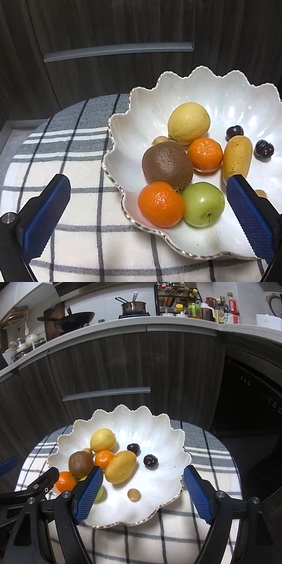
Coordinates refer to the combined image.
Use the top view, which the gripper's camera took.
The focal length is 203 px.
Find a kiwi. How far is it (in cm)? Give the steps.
Location: (168, 165)
Opposite edges: (142, 157), (193, 171)
Size in the image = sqrt((193 - 142)^2 + (171 - 157)^2) = 53 px
Actual size: about 6.0 cm
Distance from the camera = focal length * actual size / size in the image = 203 * 6.0 / 53 = 23.0 cm
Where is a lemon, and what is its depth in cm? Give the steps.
Location: (188, 123)
Opposite edges: (170, 114), (206, 132)
Size in the image = sqrt((206 - 170)^2 + (132 - 114)^2) = 40 px
Actual size: about 5.4 cm
Distance from the camera = focal length * actual size / size in the image = 203 * 5.4 / 40 = 27.4 cm
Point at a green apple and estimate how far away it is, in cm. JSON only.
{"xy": [203, 204], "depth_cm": 18.3}
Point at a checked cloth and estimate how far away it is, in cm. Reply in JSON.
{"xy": [97, 259], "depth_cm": 18.3}
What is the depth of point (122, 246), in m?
0.20
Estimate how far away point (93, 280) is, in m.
0.16
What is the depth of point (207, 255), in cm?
13.2
